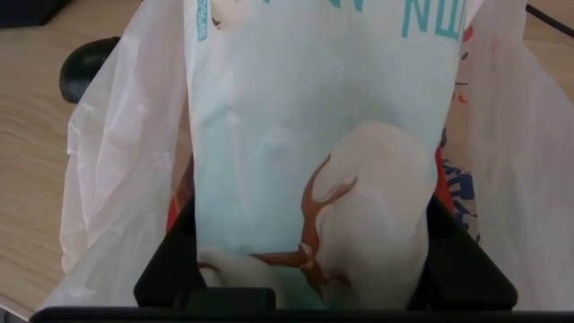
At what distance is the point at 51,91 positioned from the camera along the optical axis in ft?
0.83

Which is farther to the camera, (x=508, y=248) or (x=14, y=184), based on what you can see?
(x=14, y=184)

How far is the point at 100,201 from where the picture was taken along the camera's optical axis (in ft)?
0.48

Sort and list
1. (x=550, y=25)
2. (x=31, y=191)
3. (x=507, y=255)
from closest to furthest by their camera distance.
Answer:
(x=507, y=255) → (x=31, y=191) → (x=550, y=25)

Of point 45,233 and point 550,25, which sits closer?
point 45,233

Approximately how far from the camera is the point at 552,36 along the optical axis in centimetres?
23.9

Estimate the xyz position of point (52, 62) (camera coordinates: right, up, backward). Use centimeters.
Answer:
(-22.3, 9.4, -28.0)

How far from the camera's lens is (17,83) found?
10.39 inches

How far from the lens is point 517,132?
0.619 ft

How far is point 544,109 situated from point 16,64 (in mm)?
444

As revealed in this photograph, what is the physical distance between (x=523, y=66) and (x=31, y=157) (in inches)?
14.44

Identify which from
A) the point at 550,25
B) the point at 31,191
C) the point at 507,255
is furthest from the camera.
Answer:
the point at 550,25

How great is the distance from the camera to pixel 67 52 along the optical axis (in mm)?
288

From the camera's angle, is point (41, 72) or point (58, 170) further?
point (41, 72)

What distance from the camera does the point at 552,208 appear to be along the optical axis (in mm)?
158

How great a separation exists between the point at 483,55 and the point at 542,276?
0.542 feet

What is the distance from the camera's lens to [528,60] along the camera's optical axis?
22.4cm

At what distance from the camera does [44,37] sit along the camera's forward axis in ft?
1.01

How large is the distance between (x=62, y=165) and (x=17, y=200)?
0.105 ft

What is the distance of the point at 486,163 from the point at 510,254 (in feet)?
0.18

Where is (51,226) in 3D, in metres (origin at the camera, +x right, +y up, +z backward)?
(-0.140, -0.039, -0.175)

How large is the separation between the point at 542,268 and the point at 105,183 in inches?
8.71

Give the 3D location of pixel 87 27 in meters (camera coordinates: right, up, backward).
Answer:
(-0.211, 0.142, -0.312)
